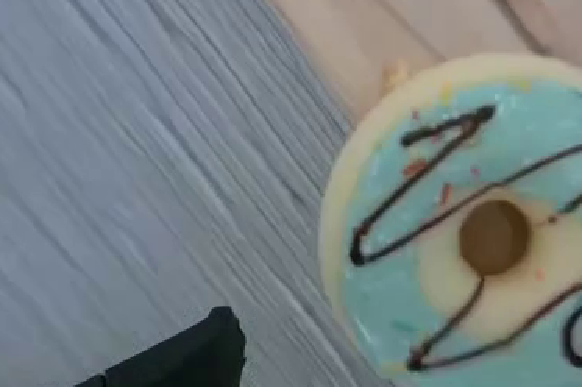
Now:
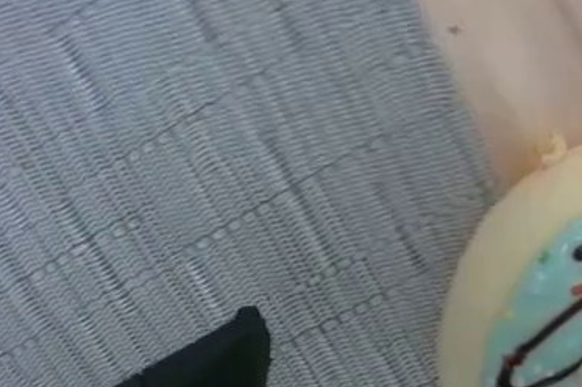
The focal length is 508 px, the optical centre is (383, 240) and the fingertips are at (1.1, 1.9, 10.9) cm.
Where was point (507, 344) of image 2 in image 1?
[355, 218]
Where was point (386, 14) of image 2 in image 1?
out of view
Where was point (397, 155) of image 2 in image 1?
[267, 114]
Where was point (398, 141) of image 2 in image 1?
[266, 103]
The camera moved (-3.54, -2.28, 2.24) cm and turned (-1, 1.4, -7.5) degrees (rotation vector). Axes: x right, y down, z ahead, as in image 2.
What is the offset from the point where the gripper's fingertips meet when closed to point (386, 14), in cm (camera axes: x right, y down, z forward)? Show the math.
Same point in image 1: out of view, so can't triangulate
Depth by eye: about 10.6 cm
Right of the camera = (x - centre x) * depth / focal length = (386 - 383) * 10.6 / 508 = 0.1 cm
Down from the camera = (y - centre y) * depth / focal length = (14 - 240) * 10.6 / 508 = -4.7 cm
From the fingertips = (right, down, depth) - fingertips = (0.1, -4.7, 10.6) - (1.1, 1.9, 10.9) = (-1.0, -6.6, -0.3) cm
Would closing now pinch that exact spot? no
